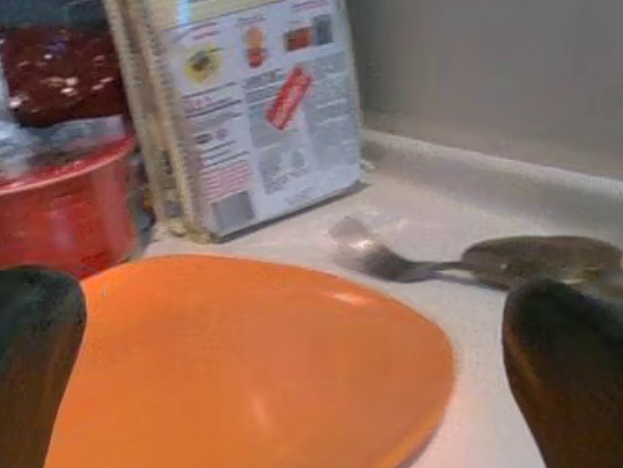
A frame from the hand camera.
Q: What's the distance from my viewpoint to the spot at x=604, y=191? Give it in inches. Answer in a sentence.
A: I'd say 15 inches.
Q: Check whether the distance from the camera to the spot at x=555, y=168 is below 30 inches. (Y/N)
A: Y.
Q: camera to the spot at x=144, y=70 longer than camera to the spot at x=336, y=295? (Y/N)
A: Y.
